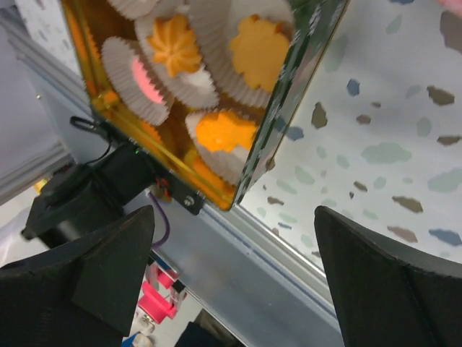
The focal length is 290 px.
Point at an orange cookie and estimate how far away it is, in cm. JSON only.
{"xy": [258, 48], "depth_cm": 15.8}
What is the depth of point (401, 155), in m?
0.168
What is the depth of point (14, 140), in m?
0.532
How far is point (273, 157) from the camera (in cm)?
23.2
